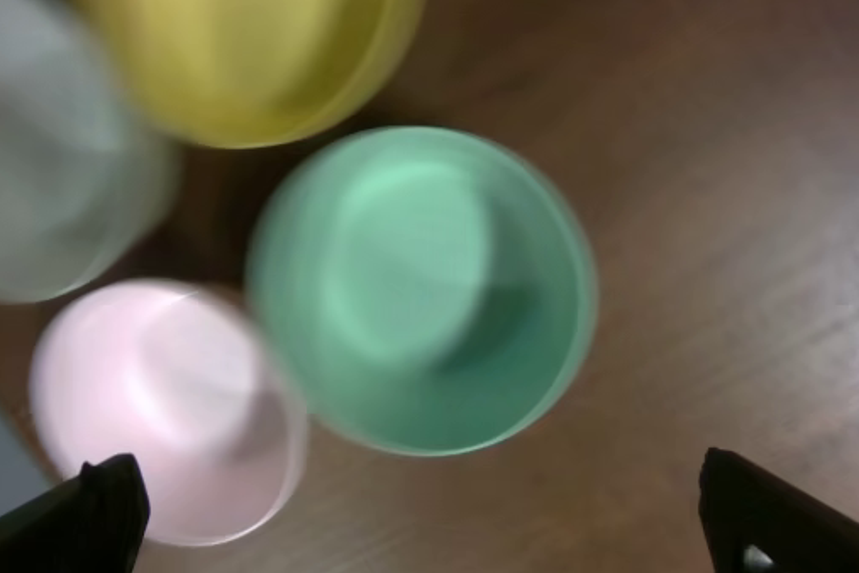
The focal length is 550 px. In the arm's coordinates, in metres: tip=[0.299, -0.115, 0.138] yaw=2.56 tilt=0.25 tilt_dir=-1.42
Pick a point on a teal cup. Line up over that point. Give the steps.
Teal cup: pixel (424, 295)
Where the gripper would land: (470, 283)
Offset right in the picture ≈ -0.019 m
Offset up in the picture ≈ -0.007 m
Picture right, in the arm's axes = (cos(yaw), sin(yaw)) = (cos(2.56), sin(2.56)) = (-0.836, 0.549)
Picture up, in the arm's axes = (-sin(yaw), cos(yaw)) = (-0.549, -0.836)
Move = offset right · picture right + offset up · picture up = -0.019 · (-0.836, 0.549) + (-0.007) · (-0.549, -0.836) = (0.020, -0.005) m
New position = tip + move = (0.299, -0.115) + (0.020, -0.005) = (0.319, -0.120) m
Length of the move = √(0.020² + (-0.005)²) = 0.021 m
Lined up before moving (within 0.02 m)? 0.021 ≥ 0.02, so no
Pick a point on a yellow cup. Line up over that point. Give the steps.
Yellow cup: pixel (251, 58)
Where the gripper would land: (470, 283)
Offset right in the picture ≈ -0.092 m
Offset up in the picture ≈ 0.091 m
Picture right, in the arm's axes = (cos(yaw), sin(yaw)) = (cos(2.56), sin(2.56)) = (-0.836, 0.549)
Picture up, in the arm's axes = (-sin(yaw), cos(yaw)) = (-0.549, -0.836)
Move = offset right · picture right + offset up · picture up = -0.092 · (-0.836, 0.549) + 0.091 · (-0.549, -0.836) = (0.027, -0.127) m
New position = tip + move = (0.299, -0.115) + (0.027, -0.127) = (0.326, -0.242) m
Length of the move = √(0.027² + (-0.127)²) = 0.130 m
Lined up before moving (within 0.02 m)? 0.130 ≥ 0.02, so no
